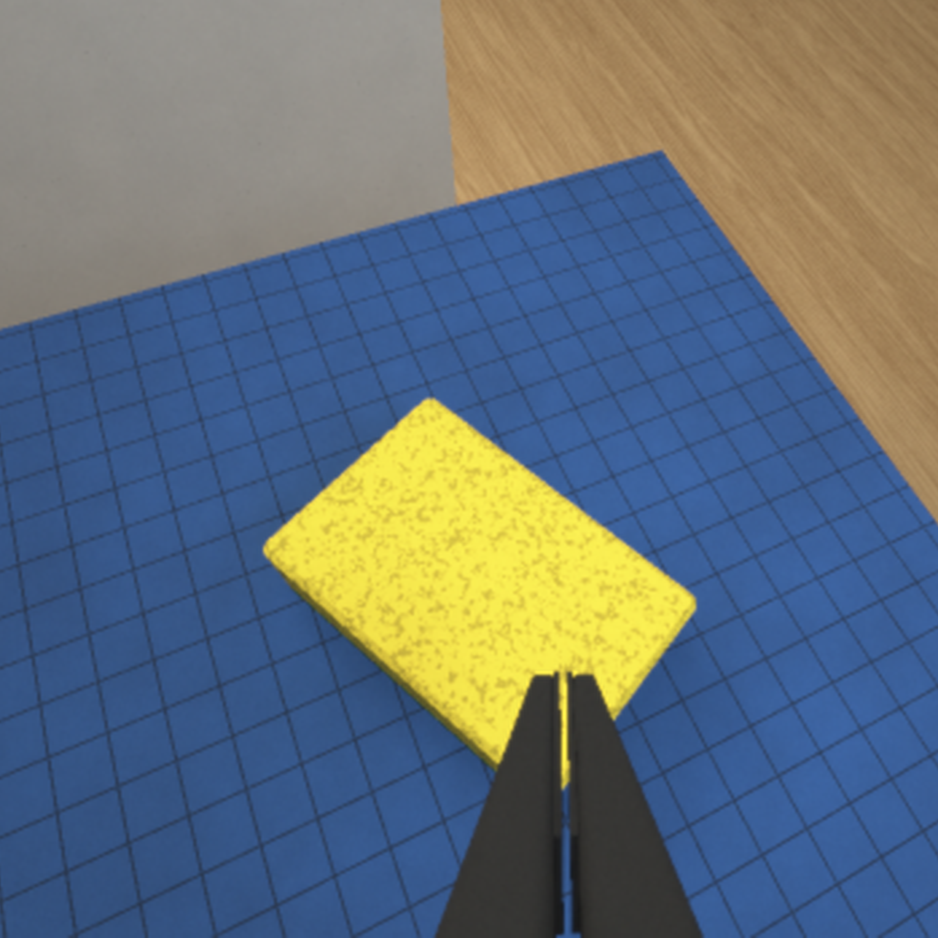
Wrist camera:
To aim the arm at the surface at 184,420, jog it 13.0 cm left and 1.5 cm up.
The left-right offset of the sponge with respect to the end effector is 2.4 cm left.
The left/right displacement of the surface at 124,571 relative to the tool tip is 13.5 cm left.
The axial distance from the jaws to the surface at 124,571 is 10.1 cm.
